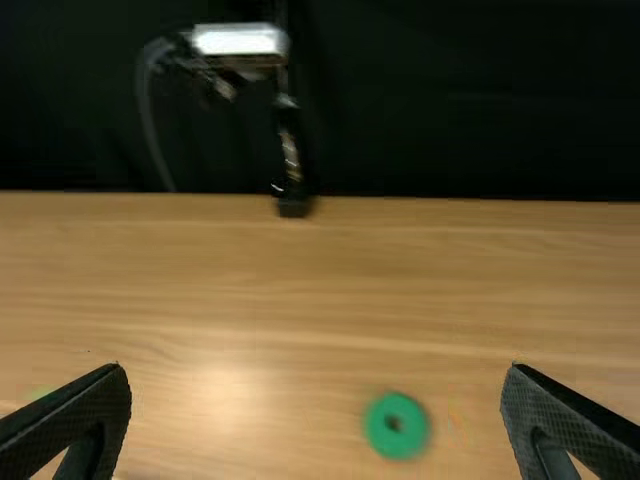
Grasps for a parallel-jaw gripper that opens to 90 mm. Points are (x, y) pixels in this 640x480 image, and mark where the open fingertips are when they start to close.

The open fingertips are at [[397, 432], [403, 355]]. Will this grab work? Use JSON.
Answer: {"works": false, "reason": "finger_hits_object"}

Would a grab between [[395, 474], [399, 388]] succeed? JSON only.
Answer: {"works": true}

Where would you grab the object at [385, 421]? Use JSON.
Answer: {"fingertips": [[356, 419], [441, 438]]}

